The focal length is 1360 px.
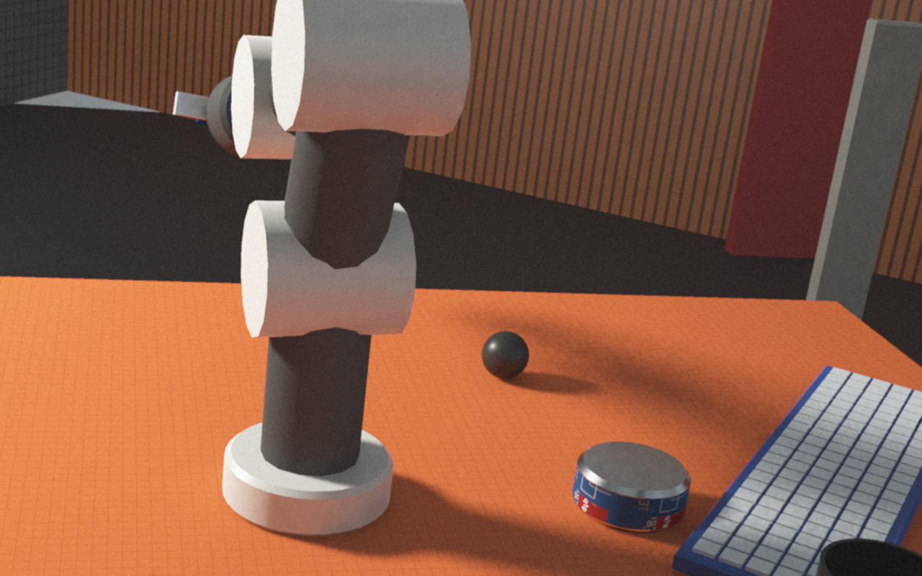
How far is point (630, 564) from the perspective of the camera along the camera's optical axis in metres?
0.94

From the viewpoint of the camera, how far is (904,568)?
0.85m

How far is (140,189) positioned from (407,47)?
11.844 ft

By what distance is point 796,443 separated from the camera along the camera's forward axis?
1.12 meters

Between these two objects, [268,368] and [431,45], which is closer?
[431,45]

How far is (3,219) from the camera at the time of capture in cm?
384.2

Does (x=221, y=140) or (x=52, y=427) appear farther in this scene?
(x=221, y=140)

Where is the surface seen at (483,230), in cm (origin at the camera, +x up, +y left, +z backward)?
(18.3, -7.1, -427.3)

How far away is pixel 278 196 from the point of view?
14.268 ft

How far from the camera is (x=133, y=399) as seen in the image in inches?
42.90

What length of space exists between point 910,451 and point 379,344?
47.5cm

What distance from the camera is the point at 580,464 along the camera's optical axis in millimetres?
1004

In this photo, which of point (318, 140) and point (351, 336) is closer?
point (318, 140)

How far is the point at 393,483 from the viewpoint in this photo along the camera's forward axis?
3.314 feet

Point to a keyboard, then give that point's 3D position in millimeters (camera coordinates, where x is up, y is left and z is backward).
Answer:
(817, 482), at (-152, -278, -1055)

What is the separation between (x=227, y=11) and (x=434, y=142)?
928 mm

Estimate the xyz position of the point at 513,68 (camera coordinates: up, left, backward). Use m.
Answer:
(0.745, -0.177, -4.608)

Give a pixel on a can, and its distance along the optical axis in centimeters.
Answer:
(631, 487), 97.3 centimeters

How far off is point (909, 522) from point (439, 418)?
376mm
